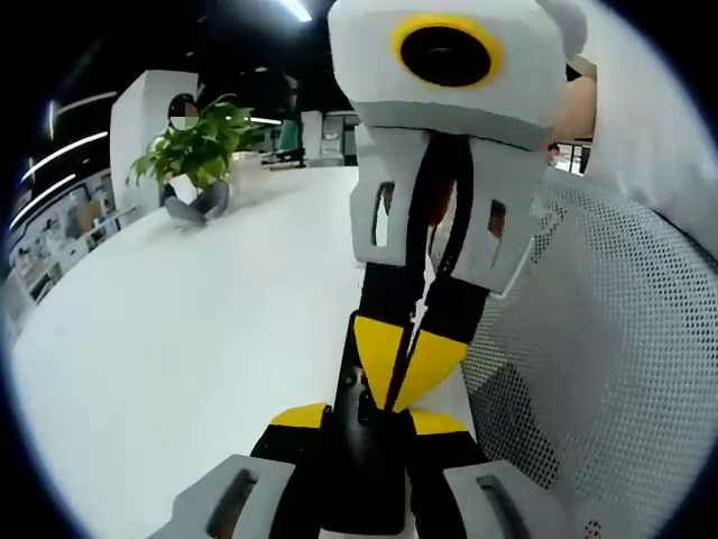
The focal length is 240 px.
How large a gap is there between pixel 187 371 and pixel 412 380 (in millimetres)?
163

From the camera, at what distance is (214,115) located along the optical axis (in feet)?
1.21

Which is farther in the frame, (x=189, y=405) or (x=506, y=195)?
(x=189, y=405)

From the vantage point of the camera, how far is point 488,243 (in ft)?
0.26

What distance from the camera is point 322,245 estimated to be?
1.019 ft

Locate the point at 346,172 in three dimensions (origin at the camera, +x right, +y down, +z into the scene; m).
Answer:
(-0.123, -0.546, 1.019)

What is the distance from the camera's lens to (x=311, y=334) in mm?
176

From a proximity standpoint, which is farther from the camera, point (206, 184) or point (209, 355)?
point (206, 184)

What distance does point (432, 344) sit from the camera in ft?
0.29

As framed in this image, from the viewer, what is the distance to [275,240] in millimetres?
323

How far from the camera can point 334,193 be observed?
0.60m

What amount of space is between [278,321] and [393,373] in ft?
0.41

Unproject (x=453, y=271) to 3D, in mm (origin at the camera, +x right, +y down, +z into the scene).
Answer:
(30, -6, 83)

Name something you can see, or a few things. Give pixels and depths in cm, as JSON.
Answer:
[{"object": "white table", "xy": [202, 337], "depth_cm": 16.1}, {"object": "potted plant", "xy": [192, 157], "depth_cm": 37.0}, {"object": "black remote control", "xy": [361, 472], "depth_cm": 7.8}]

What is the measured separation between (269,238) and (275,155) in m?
1.44

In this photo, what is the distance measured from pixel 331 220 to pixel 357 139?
32.4 cm

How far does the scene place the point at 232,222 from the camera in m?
0.41

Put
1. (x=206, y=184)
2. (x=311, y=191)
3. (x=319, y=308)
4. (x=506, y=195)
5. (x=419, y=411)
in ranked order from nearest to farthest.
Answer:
(x=506, y=195) < (x=419, y=411) < (x=319, y=308) < (x=206, y=184) < (x=311, y=191)
